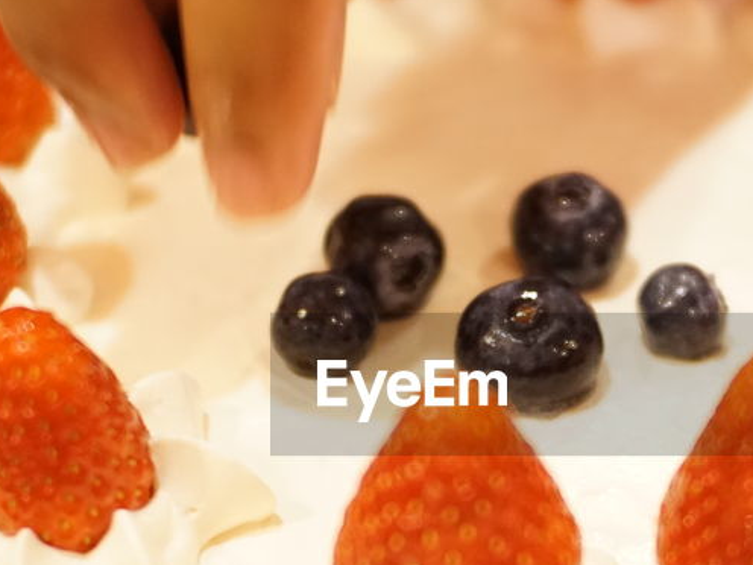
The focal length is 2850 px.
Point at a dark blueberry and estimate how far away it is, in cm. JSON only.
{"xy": [533, 340], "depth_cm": 36.9}
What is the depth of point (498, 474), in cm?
32.8
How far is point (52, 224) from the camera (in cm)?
40.5
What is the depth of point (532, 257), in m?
0.397
